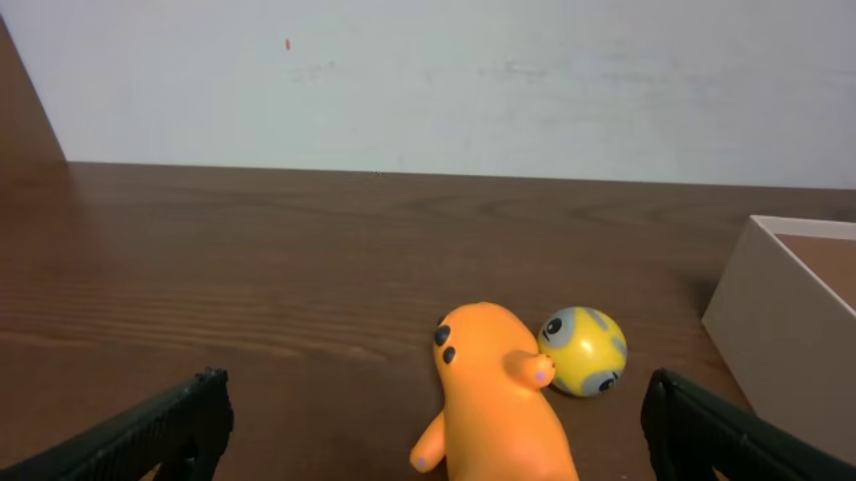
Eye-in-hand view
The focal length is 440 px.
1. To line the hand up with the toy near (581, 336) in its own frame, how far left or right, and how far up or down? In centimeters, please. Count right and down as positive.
(9.8, 10.6)
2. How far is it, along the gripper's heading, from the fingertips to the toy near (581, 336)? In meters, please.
0.155
